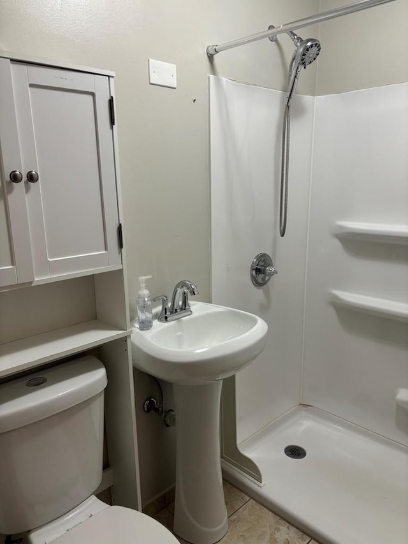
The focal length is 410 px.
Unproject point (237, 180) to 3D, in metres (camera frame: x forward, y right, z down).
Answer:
(1.76, 0.14, -0.40)

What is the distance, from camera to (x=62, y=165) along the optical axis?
1.08 meters

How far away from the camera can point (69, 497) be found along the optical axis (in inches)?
48.5

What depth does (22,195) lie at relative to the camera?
102 cm

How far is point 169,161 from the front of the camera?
1.52m

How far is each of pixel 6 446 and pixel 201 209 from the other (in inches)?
41.4

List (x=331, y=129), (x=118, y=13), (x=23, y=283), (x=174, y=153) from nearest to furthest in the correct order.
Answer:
(x=23, y=283) → (x=118, y=13) → (x=174, y=153) → (x=331, y=129)

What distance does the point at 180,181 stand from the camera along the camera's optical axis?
1.57 m

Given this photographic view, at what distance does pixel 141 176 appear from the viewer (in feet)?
4.76

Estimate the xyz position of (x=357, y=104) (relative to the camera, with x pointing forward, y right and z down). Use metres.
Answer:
(1.93, 0.73, -0.79)

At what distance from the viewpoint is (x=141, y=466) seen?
1645 millimetres

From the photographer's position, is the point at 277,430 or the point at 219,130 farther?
the point at 277,430

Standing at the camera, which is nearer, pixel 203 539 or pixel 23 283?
pixel 23 283

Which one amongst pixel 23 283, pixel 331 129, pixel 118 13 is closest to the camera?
pixel 23 283

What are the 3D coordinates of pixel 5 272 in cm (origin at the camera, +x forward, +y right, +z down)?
(101, -49, 0)

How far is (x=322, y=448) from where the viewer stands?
205 cm

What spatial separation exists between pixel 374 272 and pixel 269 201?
2.04 feet

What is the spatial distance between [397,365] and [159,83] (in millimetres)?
1653

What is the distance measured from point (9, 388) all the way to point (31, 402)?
0.37ft

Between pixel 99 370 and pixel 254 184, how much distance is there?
106 cm

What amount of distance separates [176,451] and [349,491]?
30.3 inches

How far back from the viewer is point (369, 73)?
6.17 feet

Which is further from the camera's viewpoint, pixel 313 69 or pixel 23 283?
pixel 313 69
